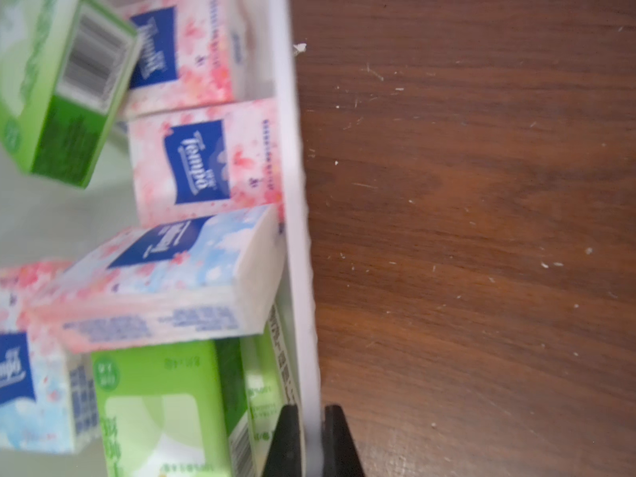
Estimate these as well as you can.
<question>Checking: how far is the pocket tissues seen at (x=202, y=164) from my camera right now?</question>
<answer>I'd estimate 10.5 cm.</answer>
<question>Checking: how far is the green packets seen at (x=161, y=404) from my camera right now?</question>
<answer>I'd estimate 8.5 cm.</answer>
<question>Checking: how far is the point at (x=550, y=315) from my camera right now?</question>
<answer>I'd estimate 12.8 cm.</answer>
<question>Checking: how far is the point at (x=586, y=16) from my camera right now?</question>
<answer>I'd estimate 13.7 cm.</answer>
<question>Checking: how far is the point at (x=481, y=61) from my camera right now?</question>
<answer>I'd estimate 14.2 cm.</answer>
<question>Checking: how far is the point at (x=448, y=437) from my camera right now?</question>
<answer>I'd estimate 13.0 cm.</answer>
